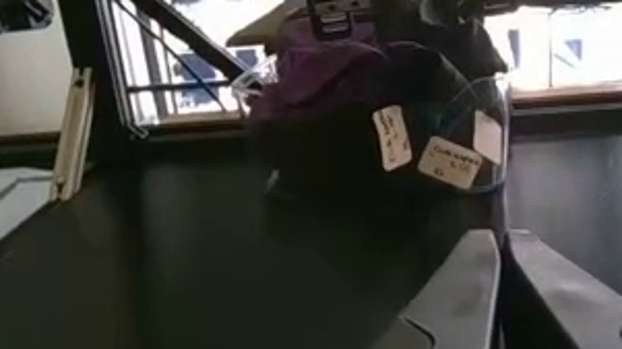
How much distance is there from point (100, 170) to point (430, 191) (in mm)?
372

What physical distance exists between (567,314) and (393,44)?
19.44 inches

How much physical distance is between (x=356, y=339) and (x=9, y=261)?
0.317 metres

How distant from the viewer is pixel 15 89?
353.9cm

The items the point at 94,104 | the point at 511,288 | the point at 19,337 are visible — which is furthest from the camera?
the point at 94,104

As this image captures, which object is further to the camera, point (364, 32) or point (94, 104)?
point (94, 104)

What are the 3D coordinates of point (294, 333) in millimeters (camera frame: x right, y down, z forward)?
(-8, 98, 429)

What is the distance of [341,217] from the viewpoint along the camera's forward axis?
573mm

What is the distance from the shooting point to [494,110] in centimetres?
59.1

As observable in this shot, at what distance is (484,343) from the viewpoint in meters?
0.066

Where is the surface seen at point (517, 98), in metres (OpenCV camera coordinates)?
(0.257, -0.095, 0.798)

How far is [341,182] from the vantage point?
0.607 metres

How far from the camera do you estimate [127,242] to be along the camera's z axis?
589 mm

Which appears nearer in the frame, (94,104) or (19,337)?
(19,337)

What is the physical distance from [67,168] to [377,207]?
328mm

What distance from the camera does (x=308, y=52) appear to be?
1.945 feet

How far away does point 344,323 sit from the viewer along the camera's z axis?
16.88 inches

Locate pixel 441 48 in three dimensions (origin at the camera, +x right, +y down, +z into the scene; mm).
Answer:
(112, -108, 558)

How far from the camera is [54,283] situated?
53.6 centimetres

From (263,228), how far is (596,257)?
27.0 cm

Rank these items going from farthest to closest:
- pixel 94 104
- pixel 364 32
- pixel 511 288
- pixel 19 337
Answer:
pixel 94 104, pixel 364 32, pixel 19 337, pixel 511 288

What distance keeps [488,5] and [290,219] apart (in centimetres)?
25.2
